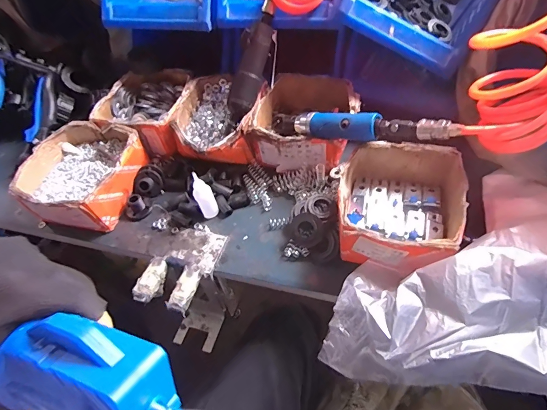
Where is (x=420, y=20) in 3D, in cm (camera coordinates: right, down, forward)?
(25.2, -31.5, 59.2)

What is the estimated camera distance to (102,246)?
20.59 inches

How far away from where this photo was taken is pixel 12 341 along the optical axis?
0.667 ft

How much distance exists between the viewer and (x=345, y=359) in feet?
1.18

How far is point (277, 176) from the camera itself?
21.89 inches

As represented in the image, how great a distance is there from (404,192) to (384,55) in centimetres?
33.6

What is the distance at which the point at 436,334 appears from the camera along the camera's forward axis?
34.1 centimetres

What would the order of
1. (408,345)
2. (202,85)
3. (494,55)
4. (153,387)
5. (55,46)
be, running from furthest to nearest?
(55,46) > (202,85) > (494,55) > (408,345) > (153,387)

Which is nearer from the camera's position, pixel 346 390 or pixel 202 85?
pixel 346 390

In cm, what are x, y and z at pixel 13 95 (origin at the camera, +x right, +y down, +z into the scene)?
(-48.6, -20.5, 67.1)

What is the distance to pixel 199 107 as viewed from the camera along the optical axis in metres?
0.64

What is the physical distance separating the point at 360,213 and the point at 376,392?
30.2 centimetres

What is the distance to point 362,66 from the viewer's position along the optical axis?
651 mm

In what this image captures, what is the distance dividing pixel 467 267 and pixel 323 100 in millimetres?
378

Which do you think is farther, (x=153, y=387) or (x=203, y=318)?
(x=203, y=318)

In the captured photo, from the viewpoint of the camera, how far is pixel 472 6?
54.4 centimetres

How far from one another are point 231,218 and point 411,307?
28.1 cm

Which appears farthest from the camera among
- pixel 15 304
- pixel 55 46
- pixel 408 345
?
pixel 55 46

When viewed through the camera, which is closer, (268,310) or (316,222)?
(316,222)

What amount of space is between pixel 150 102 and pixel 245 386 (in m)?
0.51

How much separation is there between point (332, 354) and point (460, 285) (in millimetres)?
150

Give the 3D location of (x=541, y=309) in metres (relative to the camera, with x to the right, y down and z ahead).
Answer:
(0.271, 0.106, 0.347)

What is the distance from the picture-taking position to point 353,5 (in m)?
0.50
